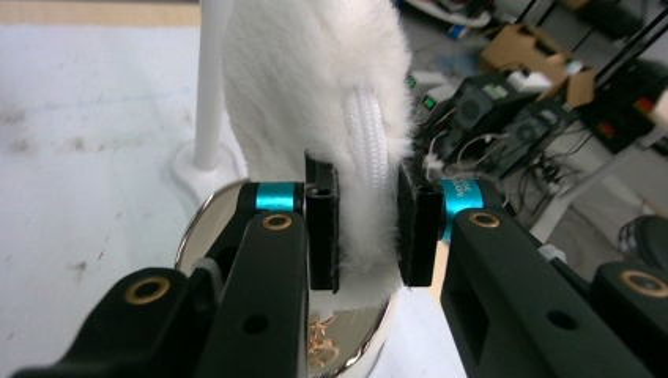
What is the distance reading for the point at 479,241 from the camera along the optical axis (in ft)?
0.222

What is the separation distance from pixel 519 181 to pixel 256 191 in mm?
1822

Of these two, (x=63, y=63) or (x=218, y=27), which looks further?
(x=63, y=63)

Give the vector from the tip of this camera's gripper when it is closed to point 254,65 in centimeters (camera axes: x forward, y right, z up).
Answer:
(0.4, -3.6, 4.9)

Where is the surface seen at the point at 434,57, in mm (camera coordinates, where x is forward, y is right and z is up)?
(2229, 657, 857)

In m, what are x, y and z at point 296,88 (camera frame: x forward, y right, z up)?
(0.106, -0.011, 0.031)

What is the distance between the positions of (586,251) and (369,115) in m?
1.831

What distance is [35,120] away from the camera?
0.302m

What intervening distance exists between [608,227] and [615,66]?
1136 millimetres

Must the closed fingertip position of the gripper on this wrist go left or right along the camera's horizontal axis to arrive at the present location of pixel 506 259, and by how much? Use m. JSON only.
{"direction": "right", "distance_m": 0.023}

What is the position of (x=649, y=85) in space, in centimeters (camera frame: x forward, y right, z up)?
(201.1, 186.8, 60.7)

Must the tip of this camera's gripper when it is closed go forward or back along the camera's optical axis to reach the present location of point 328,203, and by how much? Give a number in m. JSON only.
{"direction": "back", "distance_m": 0.028}

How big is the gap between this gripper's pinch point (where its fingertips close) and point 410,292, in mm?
229

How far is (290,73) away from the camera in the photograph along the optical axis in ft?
0.350

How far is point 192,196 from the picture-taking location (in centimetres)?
30.0

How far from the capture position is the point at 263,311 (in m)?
0.052

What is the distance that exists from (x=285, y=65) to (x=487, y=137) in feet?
5.000

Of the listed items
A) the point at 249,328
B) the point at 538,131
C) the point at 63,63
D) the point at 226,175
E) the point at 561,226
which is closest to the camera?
the point at 249,328

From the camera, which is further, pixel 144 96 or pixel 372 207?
pixel 144 96

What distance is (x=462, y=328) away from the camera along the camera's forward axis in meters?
0.073

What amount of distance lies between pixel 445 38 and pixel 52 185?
2.674 m

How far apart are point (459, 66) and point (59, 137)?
7.750 feet

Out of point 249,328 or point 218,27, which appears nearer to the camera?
point 249,328

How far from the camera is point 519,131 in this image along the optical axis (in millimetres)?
1461

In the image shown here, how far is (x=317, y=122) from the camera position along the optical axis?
0.104 meters

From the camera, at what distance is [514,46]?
2156mm

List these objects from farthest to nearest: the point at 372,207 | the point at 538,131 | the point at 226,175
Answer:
the point at 538,131 > the point at 226,175 > the point at 372,207
